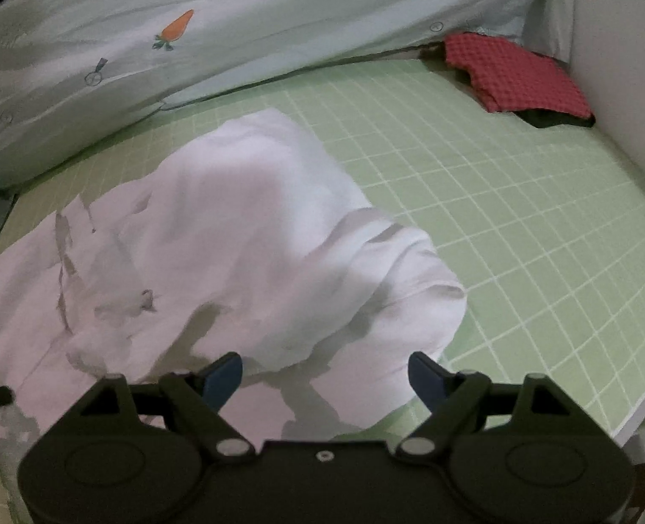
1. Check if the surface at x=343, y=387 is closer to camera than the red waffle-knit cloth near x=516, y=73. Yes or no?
Yes
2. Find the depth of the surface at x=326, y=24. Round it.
The camera is 37 centimetres from the surface at x=326, y=24.
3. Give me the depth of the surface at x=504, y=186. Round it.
I'd estimate 30 centimetres.
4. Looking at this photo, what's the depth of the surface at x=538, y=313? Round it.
Roughly 21 centimetres from the viewpoint.
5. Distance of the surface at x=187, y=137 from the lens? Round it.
I'd estimate 38 centimetres.
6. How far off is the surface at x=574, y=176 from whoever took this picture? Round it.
About 31 centimetres from the camera.
